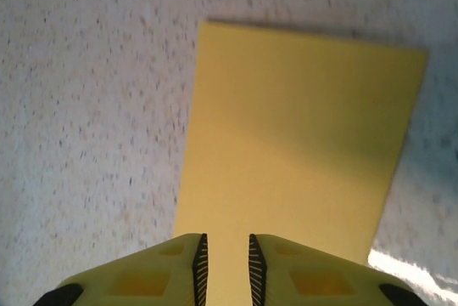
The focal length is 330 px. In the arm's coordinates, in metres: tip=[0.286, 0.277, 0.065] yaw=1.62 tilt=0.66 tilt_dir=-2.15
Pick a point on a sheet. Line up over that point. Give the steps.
Sheet: at (298, 149)
Where the gripper would land: (299, 197)
Error right in the picture: about 0.000 m
Error up in the picture: about 0.020 m
Picture right, in the arm's axes = (cos(yaw), sin(yaw)) = (cos(1.62), sin(1.62)) = (-0.049, 0.999)
Picture up, in the arm's axes = (-sin(yaw), cos(yaw)) = (-0.999, -0.049)
Move = error right * picture right + error up * picture up = 0.000 * (-0.049, 0.999) + 0.020 * (-0.999, -0.049) = (-0.020, -0.001) m
Goal = tip + move = (0.286, 0.277) + (-0.020, -0.001) = (0.266, 0.276) m
Distance to move = sqrt((-0.020)^2 + (-0.001)^2) = 0.02002 m
Already lined up (within 0.02 m)? 0.02002 >= 0.02, so no
